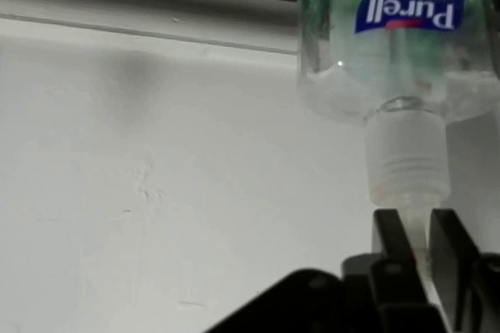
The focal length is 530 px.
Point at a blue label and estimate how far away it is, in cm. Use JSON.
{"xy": [387, 12], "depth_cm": 16.3}
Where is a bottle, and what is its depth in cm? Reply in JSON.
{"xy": [400, 63], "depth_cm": 16.3}
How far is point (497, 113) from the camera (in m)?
0.426
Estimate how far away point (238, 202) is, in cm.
34.3
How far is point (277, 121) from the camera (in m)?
0.371
